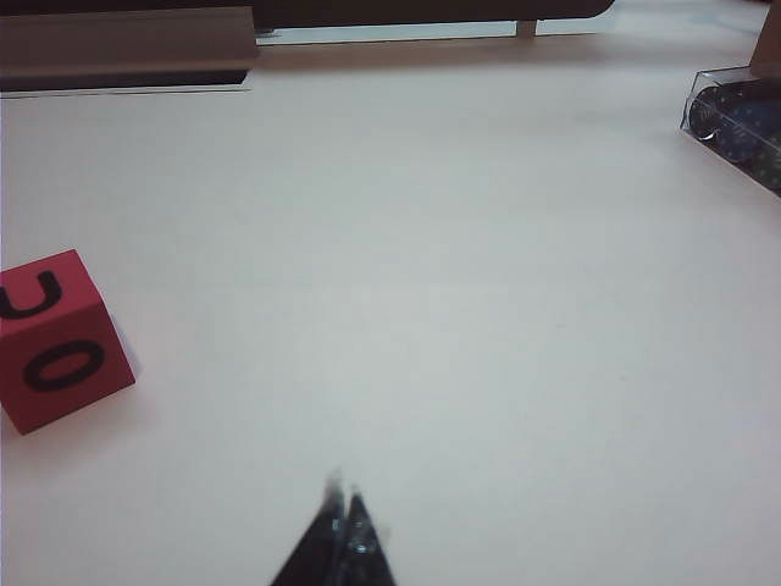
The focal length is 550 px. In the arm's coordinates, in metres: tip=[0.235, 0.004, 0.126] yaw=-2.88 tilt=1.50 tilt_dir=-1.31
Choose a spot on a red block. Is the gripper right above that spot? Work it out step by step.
Red block: pixel (64, 360)
Where the gripper would land: below the image
Error right in the image ≈ -0.139 m
Error up in the image ≈ 0.117 m
Image right, in the arm's axes = (cos(yaw), sin(yaw)) = (cos(-2.88), sin(-2.88)) = (-0.966, -0.259)
Image up, in the arm's axes = (-sin(yaw), cos(yaw)) = (0.259, -0.966)
Move = error right × image right + error up × image up = -0.139 × (-0.966, -0.259) + 0.117 × (0.259, -0.966) = (0.165, -0.077) m
Target = tip + move = (0.235, 0.004) + (0.165, -0.077) = (0.400, -0.073) m
Length of the move = √(0.165² + (-0.077)²) = 0.182 m
Lined up (within 0.02 m)? 0.182 ≥ 0.02, so no
